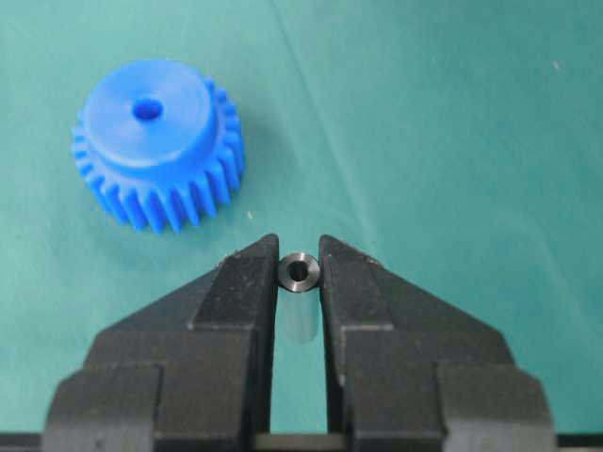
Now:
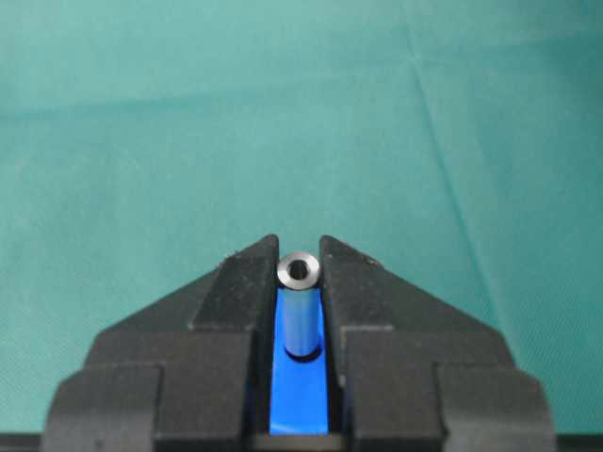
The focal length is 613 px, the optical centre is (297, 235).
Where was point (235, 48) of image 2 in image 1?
out of view
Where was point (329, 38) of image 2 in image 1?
out of view
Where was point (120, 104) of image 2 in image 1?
out of view
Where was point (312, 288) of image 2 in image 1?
moved
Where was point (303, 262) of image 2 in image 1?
moved
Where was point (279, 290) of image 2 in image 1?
moved
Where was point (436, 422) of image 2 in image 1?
on the gripper
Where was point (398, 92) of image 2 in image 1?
out of view
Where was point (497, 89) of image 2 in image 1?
out of view
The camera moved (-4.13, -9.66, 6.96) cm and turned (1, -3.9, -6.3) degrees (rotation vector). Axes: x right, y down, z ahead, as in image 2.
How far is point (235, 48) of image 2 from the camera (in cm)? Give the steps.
In image 1: out of view, so can't triangulate
Estimated depth: about 34.0 cm
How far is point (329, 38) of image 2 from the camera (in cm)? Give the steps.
In image 1: out of view, so can't triangulate
Estimated depth: about 34.2 cm
